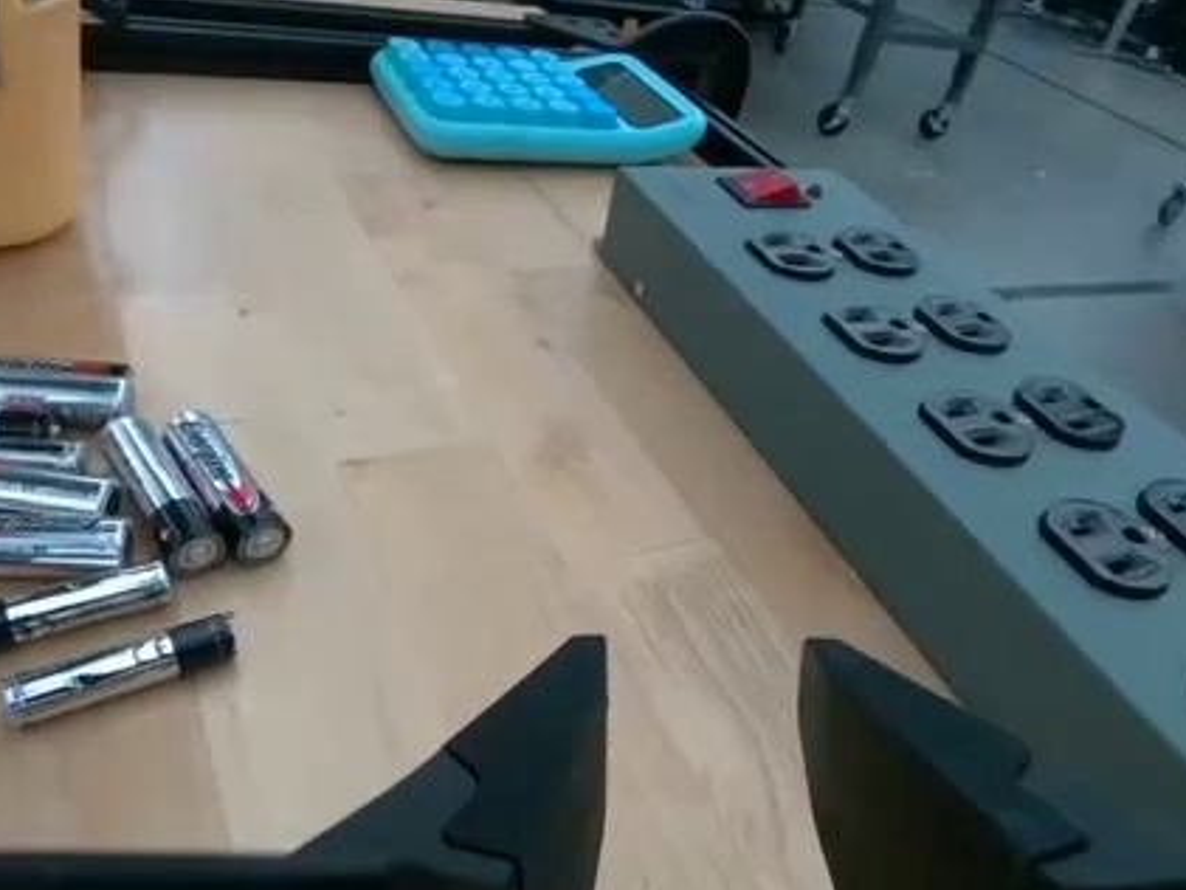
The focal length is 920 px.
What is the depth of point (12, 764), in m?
0.172
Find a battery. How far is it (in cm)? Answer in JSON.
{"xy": [252, 522], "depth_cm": 21.5}
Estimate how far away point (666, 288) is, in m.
0.336
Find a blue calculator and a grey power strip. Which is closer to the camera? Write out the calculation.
Blue calculator: at (519, 105), depth ~ 42.3 cm
Grey power strip: at (1108, 643), depth ~ 20.1 cm
Comparison: 20.1 < 42.3
Answer: grey power strip
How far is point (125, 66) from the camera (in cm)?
43.2
